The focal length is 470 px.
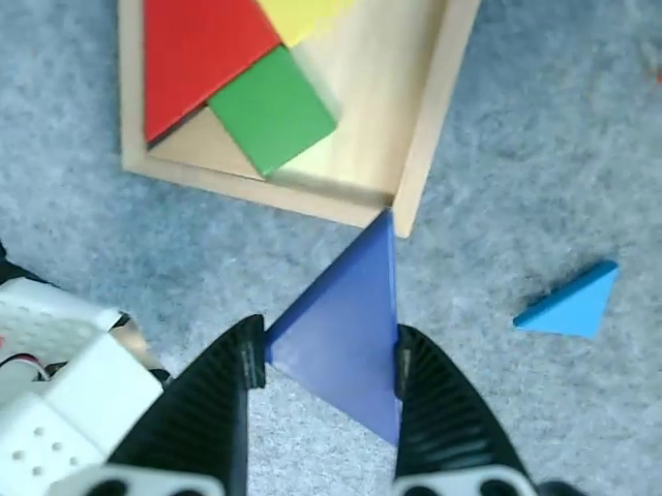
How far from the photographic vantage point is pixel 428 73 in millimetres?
167

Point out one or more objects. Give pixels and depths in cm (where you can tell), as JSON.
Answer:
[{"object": "yellow triangle", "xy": [301, 13]}, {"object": "dark blue triangle", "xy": [341, 331], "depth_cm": 11.4}, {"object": "red triangle", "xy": [198, 53], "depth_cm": 16.6}, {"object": "light blue triangle", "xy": [574, 302], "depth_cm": 19.8}, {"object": "green square", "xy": [271, 109], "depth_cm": 17.4}, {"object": "square wooden tray", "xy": [433, 124], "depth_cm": 17.1}]

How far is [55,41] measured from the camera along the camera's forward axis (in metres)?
0.18

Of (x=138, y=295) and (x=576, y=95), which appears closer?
(x=576, y=95)

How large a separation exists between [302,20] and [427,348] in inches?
4.57

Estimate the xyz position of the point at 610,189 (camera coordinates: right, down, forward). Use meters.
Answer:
(0.106, -0.023, 0.185)

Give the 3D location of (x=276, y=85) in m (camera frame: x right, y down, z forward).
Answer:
(-0.024, -0.059, 0.170)

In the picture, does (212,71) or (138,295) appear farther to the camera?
(138,295)

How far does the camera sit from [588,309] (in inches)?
7.87

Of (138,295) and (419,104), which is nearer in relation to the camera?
(419,104)

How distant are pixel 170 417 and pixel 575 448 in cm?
23.8

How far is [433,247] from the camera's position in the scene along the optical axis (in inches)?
7.97

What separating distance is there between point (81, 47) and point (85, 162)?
0.05 meters

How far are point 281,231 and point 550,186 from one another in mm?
113

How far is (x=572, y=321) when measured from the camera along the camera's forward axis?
0.666 feet

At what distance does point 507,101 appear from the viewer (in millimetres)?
173

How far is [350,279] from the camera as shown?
0.11m

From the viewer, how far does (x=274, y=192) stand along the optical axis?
191mm
